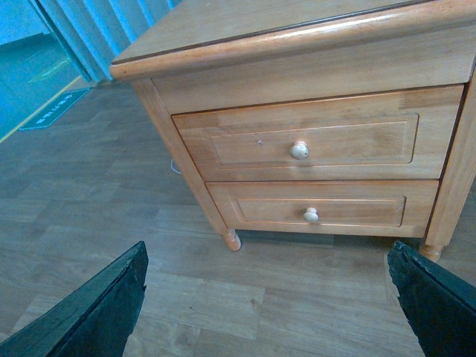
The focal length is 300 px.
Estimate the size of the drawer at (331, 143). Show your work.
Physical size ≈ 36.9 cm
Endpoints: (192, 157), (451, 131)
Apparent size = √((451 − 192)² + (157 − 131)²) = 260 px
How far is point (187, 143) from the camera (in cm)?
48.3
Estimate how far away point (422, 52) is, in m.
0.297
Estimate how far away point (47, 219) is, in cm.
109.5
